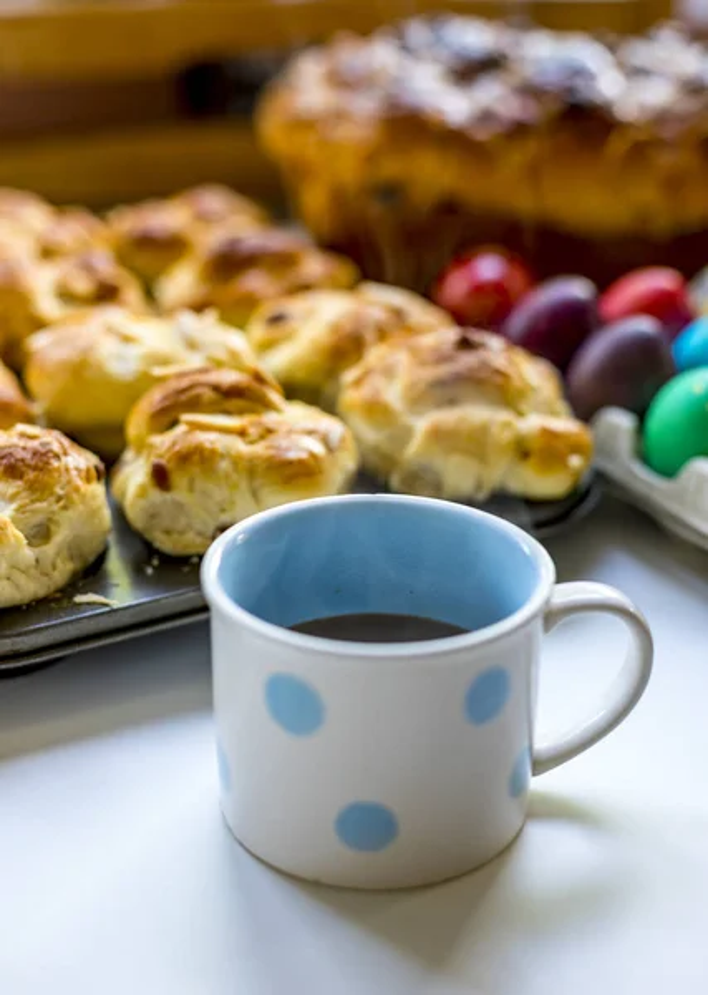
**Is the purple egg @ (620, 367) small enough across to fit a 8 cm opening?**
Yes.

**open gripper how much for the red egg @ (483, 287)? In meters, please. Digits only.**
0.041

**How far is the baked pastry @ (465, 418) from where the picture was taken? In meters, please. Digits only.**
0.645

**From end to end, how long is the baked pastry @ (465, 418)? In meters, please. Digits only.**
0.088

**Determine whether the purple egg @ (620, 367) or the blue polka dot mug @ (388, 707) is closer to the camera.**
blue polka dot mug

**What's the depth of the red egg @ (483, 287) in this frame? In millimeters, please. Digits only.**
805

